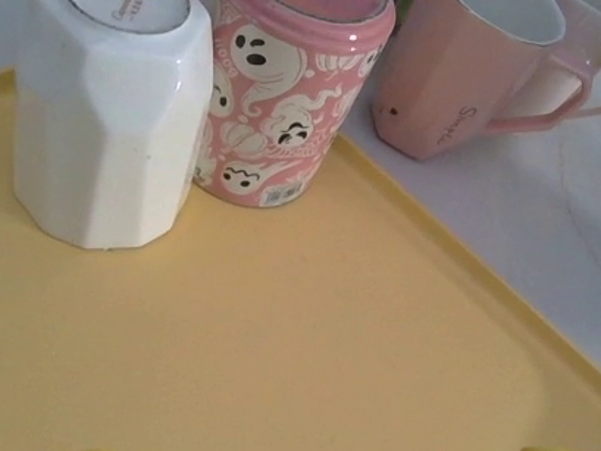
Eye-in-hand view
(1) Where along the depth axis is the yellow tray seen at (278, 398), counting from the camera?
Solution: Estimated at 26.2cm.
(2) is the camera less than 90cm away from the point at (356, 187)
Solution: yes
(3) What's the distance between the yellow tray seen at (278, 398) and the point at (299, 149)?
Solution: 12.1cm or so.
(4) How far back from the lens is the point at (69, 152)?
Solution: I'd estimate 22.7cm.
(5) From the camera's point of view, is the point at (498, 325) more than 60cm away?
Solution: no
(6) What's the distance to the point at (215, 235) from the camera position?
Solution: Somewhere near 30.3cm.
